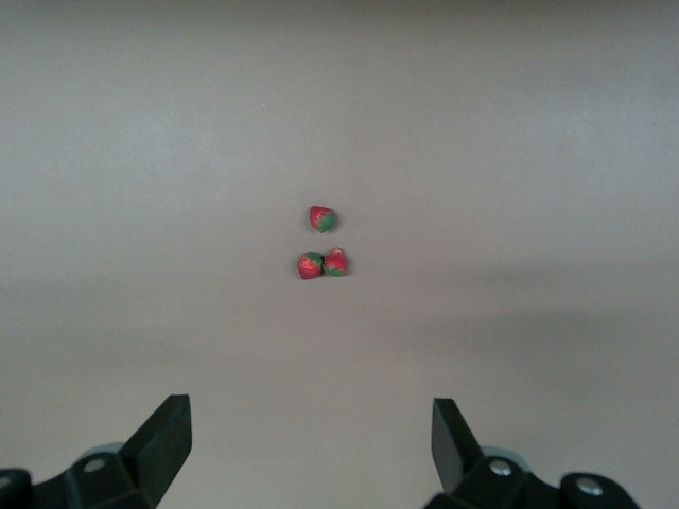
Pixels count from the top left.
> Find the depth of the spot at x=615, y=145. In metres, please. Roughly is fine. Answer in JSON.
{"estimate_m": 0.52}
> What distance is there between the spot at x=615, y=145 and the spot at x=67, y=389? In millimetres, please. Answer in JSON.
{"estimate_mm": 829}
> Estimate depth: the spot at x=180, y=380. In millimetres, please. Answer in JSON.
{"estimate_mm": 587}
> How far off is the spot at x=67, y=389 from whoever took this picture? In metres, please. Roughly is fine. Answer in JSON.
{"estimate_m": 0.59}
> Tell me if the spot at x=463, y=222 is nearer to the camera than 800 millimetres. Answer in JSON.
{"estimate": true}
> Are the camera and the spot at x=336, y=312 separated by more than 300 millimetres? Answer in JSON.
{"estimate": true}
